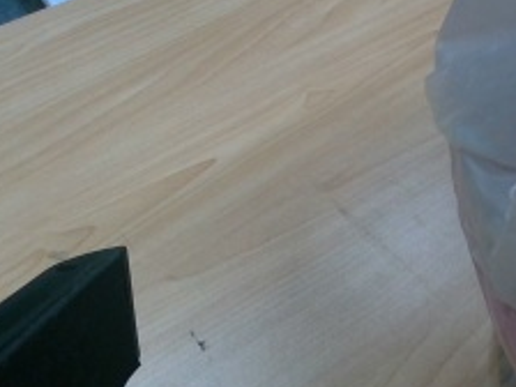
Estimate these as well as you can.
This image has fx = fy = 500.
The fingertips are 107 mm off the work surface.
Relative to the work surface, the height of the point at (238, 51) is 0 mm.
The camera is 208 mm above the work surface.
